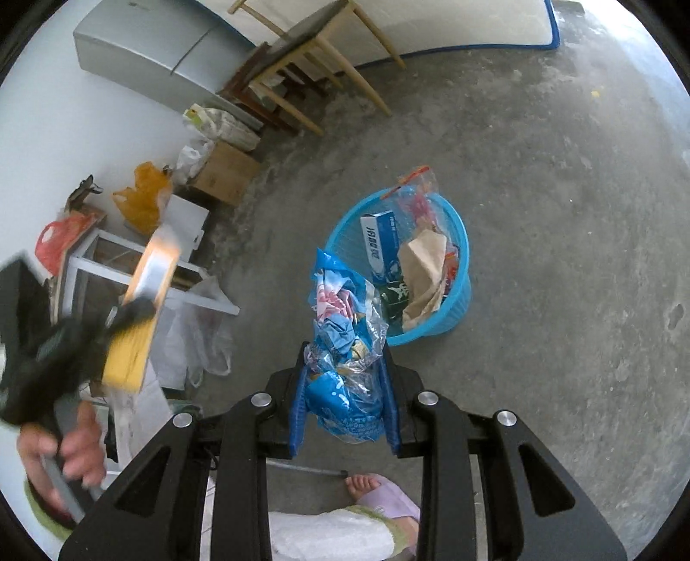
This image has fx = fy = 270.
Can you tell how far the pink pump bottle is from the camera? Not in frame.
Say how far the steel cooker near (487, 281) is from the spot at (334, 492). No steel cooker visible.
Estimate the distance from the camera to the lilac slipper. 424 millimeters.
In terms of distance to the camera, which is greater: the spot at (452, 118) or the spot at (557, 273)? The spot at (452, 118).
